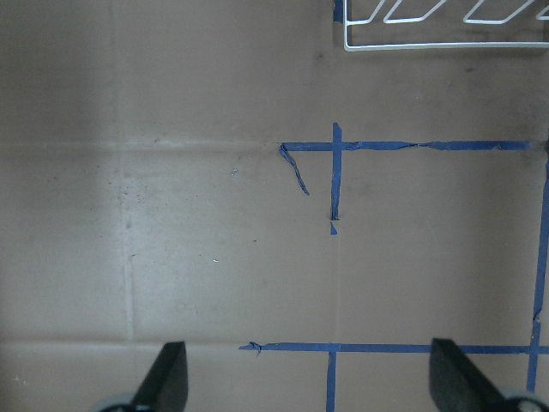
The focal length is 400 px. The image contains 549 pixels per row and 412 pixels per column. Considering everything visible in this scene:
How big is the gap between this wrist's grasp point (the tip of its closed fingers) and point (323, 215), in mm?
309

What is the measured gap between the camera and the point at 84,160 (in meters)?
0.46

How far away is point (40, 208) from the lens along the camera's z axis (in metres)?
0.47

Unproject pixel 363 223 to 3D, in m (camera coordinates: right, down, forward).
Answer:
(0.098, 0.023, 0.462)

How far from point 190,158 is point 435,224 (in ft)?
0.96

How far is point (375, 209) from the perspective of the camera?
460 mm

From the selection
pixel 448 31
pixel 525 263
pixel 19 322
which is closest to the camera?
pixel 448 31

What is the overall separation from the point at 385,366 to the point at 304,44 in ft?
1.28

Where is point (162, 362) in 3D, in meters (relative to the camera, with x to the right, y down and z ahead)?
(-0.038, 0.051, 0.128)

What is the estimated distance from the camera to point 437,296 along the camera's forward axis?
470 millimetres

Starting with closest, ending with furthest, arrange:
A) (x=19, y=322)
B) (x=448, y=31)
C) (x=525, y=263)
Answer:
(x=448, y=31) → (x=525, y=263) → (x=19, y=322)

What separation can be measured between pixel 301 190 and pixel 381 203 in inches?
3.68

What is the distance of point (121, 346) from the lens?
493 millimetres

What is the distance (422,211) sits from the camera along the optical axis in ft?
1.50

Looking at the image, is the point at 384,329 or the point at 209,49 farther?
the point at 384,329

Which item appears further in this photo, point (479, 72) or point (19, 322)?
point (19, 322)

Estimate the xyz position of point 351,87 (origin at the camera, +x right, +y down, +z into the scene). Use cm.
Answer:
(8.0, -13.0, 44.3)

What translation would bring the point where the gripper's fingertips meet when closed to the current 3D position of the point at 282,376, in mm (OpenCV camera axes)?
(-7, 153, 330)

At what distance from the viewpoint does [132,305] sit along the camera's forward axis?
1.591 feet

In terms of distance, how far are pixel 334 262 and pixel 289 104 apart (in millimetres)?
190

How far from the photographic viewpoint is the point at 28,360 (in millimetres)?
500

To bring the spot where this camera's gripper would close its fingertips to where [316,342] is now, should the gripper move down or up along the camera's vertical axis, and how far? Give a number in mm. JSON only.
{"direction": "down", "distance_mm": 108}

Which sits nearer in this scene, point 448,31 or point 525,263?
point 448,31

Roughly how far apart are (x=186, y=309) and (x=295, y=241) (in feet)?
0.52

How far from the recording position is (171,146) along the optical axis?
458mm

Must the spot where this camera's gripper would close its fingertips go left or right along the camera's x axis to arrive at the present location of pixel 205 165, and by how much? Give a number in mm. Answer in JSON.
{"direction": "left", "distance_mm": 96}

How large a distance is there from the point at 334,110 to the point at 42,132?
1.113ft
